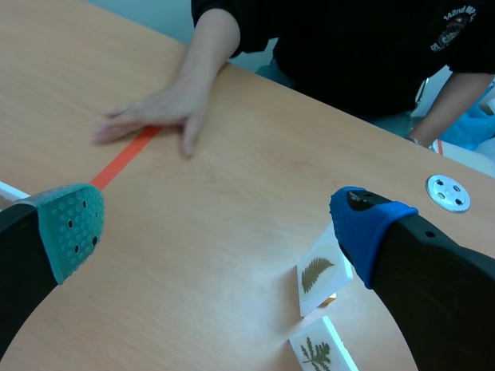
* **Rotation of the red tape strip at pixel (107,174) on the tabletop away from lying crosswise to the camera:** 66°
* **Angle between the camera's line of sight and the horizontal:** 51°
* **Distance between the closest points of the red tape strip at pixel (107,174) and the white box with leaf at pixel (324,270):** 263 mm
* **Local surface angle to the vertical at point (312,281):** 4°
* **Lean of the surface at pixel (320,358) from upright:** 1°
